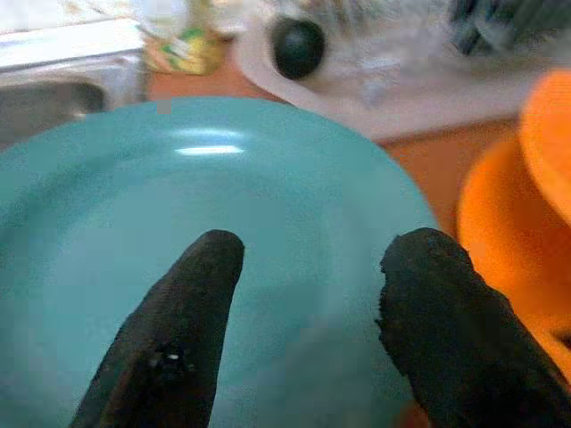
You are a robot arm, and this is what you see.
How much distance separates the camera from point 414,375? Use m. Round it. ~0.08 m
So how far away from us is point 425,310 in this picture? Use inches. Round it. ~3 in
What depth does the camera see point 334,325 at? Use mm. ~141 mm
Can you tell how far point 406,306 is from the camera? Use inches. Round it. ~3 in
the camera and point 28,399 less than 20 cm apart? yes
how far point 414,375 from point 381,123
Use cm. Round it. ~22 cm
